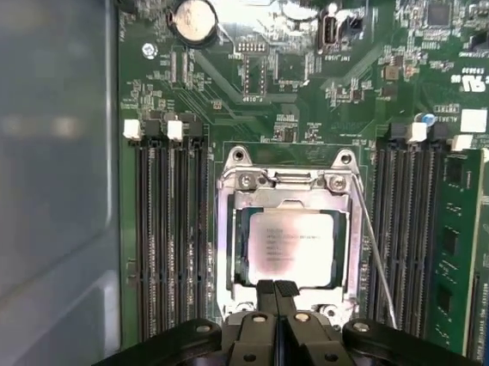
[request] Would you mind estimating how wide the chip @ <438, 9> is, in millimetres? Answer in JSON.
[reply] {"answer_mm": 11}
